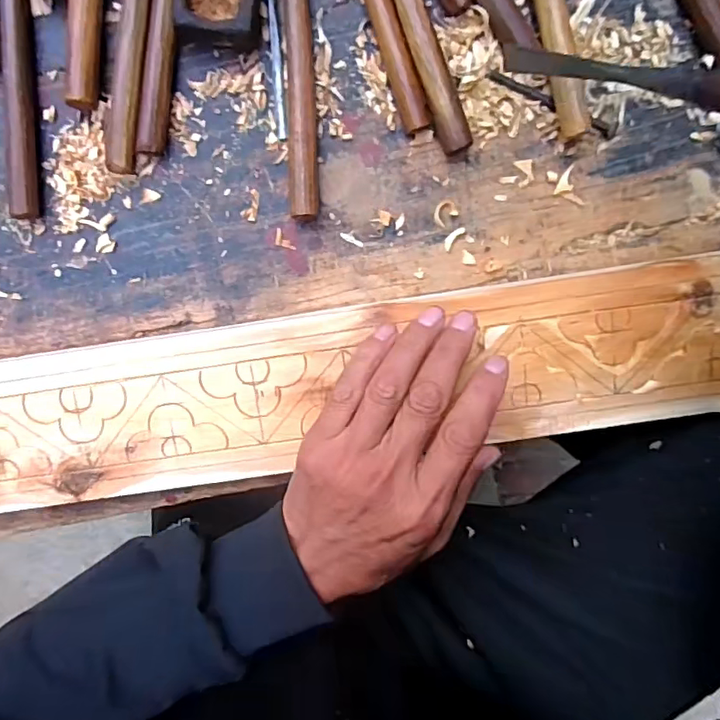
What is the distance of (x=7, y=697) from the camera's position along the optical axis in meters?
0.282

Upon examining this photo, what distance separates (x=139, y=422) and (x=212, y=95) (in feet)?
0.695

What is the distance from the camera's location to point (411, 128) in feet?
1.128

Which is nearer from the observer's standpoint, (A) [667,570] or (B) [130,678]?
(B) [130,678]

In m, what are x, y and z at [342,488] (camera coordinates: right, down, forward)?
(-0.011, 0.067, 0.293)

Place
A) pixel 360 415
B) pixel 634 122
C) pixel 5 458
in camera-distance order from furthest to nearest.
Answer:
pixel 634 122, pixel 5 458, pixel 360 415

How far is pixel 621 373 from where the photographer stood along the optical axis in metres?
0.366

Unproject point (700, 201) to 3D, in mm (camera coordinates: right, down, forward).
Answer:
(214, -103, 384)

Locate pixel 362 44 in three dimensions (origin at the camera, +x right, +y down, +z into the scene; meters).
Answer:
(0.000, -0.197, 0.339)

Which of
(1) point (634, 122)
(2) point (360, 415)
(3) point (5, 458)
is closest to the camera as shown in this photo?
(2) point (360, 415)

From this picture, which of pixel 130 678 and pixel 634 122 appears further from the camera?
pixel 634 122

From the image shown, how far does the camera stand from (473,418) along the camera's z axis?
29.0cm

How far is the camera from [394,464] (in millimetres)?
290

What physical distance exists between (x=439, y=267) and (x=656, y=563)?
237 millimetres

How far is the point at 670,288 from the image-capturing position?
363 millimetres

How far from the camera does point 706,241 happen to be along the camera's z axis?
38.9 cm

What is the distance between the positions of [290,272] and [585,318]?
0.184 meters

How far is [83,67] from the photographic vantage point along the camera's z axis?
12.02 inches

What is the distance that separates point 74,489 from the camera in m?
0.340

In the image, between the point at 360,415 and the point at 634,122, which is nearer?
the point at 360,415

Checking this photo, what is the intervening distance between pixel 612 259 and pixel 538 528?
0.207m

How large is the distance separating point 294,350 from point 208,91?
0.173 meters

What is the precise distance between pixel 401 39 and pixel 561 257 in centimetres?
17.0
